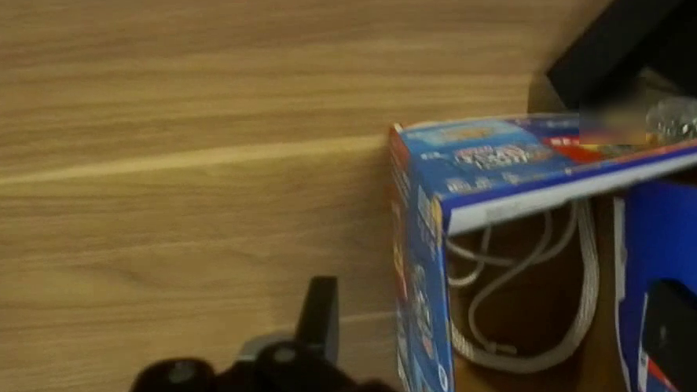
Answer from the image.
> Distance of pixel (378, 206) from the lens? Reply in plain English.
Pixel (378, 206) has a depth from the camera of 502 millimeters.
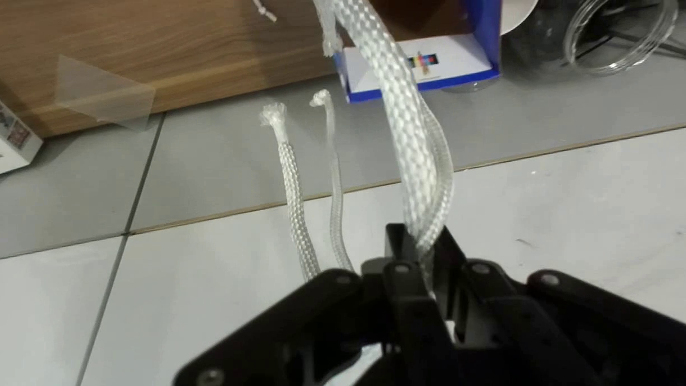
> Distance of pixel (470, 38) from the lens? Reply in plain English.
Pixel (470, 38) has a depth from the camera of 467 millimeters.
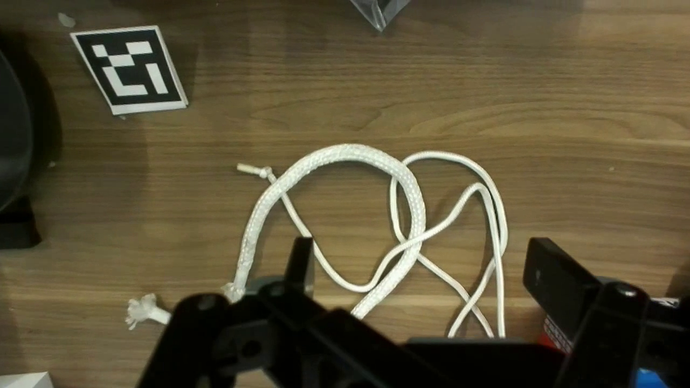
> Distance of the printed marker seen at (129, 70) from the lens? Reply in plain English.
The printed marker seen at (129, 70) has a depth from the camera of 314 millimeters.
